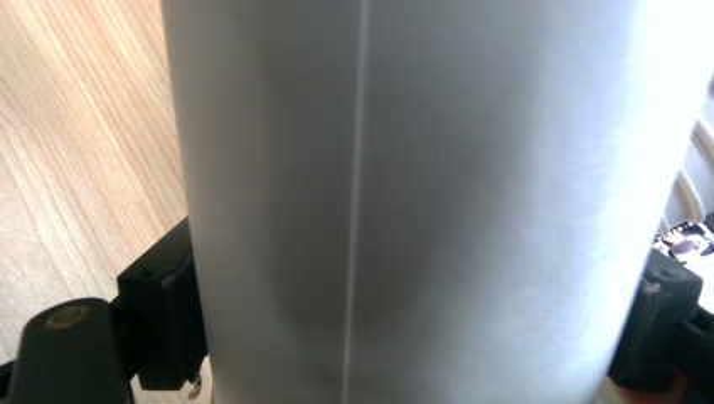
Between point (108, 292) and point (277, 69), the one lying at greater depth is point (108, 292).
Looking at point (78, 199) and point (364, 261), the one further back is point (78, 199).
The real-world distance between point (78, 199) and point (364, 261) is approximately 148mm.
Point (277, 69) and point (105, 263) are 136mm apart.
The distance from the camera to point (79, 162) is 153mm.
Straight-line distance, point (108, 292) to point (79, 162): 59mm.
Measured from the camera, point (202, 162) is 52mm away.
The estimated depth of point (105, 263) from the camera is 139mm.
